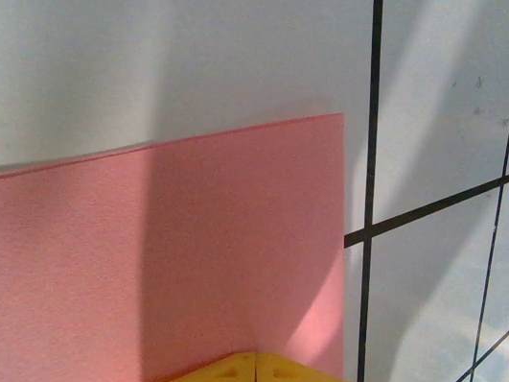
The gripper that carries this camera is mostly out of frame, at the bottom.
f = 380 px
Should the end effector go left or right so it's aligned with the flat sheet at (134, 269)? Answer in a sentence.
The answer is left.

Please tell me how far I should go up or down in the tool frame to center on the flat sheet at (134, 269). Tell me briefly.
Approximately 0.036 meters up.

